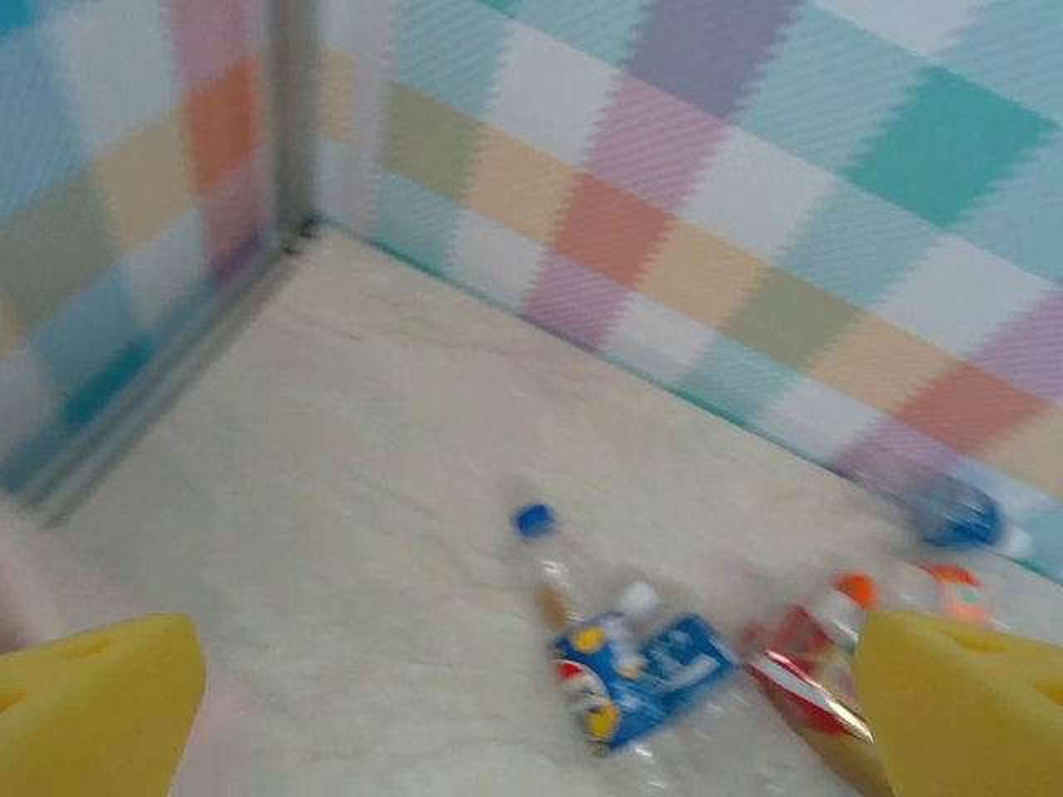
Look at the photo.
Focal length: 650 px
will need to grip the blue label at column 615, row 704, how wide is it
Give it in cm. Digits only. 5.6
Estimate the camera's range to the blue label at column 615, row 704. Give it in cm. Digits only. 41.4
